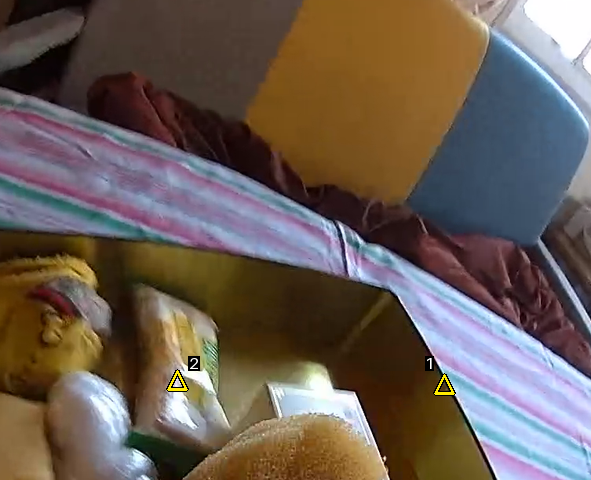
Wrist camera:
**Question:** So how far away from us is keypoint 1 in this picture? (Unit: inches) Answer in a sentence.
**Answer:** The photo places keypoint 1 at a depth of 10.5 inches.

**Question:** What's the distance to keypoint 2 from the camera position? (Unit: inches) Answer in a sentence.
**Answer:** Keypoint 2 appears at a camera distance of 7.7 inches.

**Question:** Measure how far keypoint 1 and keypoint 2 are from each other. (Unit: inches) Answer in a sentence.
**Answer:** Going straight from keypoint 1 to keypoint 2 covers 6.2 inches.

